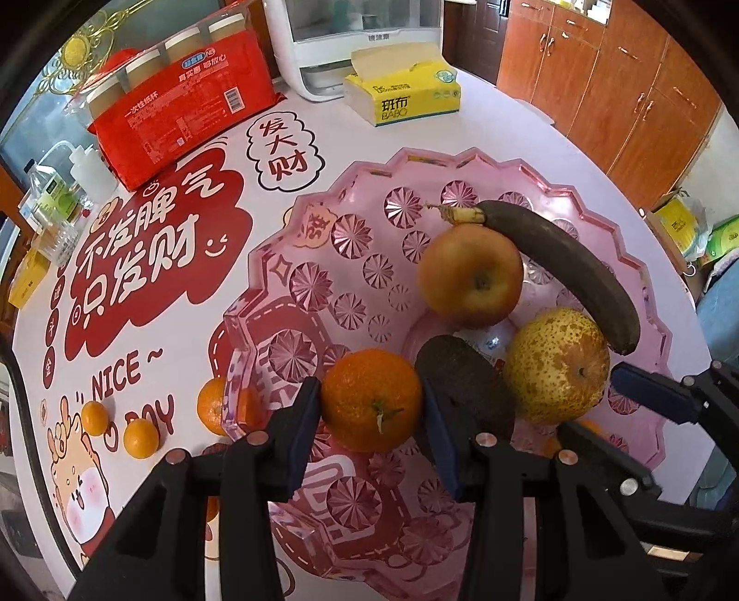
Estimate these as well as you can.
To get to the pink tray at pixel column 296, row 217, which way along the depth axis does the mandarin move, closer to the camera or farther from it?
Farther
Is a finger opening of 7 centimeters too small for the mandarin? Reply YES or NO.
NO
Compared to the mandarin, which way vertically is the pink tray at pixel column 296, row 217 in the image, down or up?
Up
